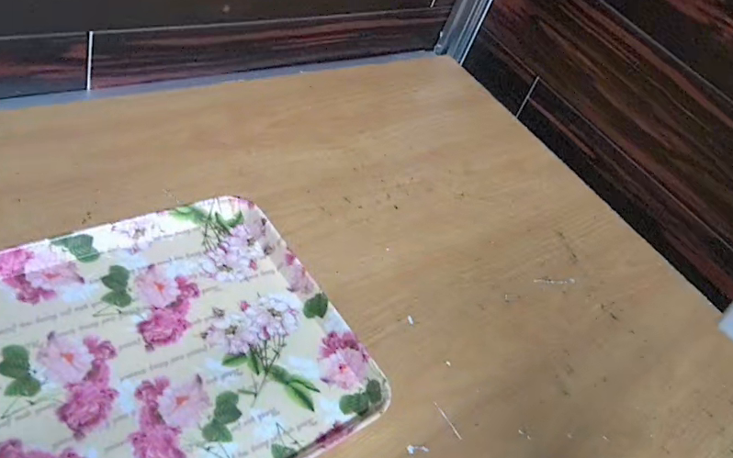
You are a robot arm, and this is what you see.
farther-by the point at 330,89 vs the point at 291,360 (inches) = 10.5
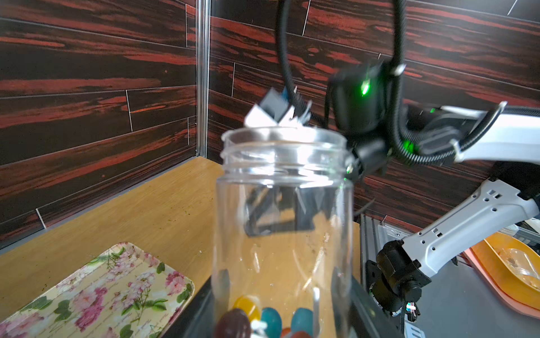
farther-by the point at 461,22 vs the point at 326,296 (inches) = 15.9
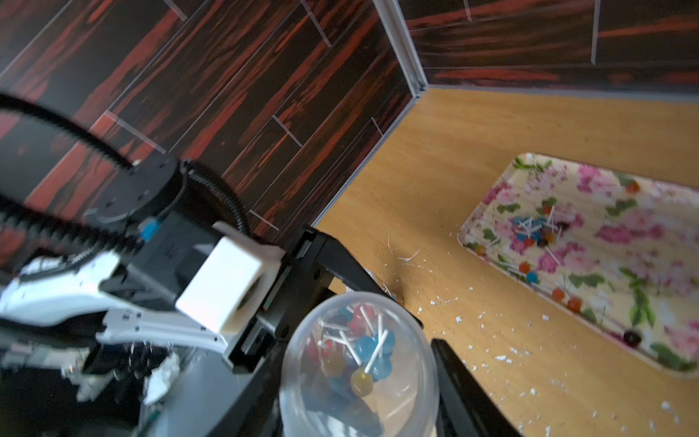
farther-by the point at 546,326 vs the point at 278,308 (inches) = 7.0
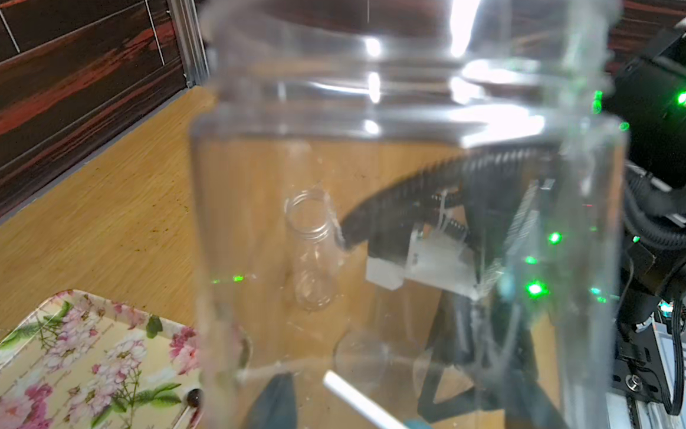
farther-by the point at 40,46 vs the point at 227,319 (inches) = 17.8
